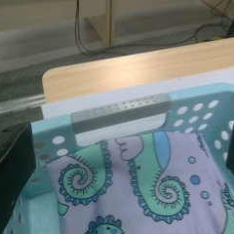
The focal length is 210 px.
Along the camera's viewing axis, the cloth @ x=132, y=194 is 0.167 meters out.
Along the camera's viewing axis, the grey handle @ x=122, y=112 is 0.163 meters out.
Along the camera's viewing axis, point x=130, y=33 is 1.625 meters out.
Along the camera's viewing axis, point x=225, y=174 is 0.212 meters out.
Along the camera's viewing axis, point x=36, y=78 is 1.250 meters out.
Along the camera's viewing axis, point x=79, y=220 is 0.160 meters out.
